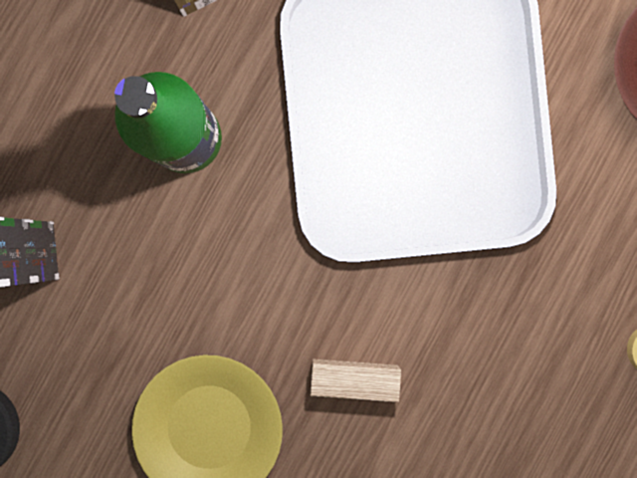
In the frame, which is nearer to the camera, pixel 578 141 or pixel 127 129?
pixel 127 129

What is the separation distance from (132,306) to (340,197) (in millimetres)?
248

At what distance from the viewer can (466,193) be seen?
106.8 centimetres

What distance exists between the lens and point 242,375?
3.457ft

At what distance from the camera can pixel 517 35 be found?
3.508ft

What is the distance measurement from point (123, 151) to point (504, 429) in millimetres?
498

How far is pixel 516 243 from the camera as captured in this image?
1035mm

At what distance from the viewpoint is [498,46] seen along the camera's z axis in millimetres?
1069

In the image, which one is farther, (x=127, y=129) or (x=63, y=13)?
(x=63, y=13)

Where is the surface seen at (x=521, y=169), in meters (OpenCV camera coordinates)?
(0.214, -0.073, 1.068)

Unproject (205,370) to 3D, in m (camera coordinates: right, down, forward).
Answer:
(-0.118, 0.138, 1.057)

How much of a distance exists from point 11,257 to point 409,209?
0.407m

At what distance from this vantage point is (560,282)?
107.1cm

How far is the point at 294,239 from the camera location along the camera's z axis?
1.071 m

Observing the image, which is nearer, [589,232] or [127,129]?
[127,129]

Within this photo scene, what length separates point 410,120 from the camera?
1.069 metres

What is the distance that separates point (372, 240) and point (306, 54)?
20.9cm
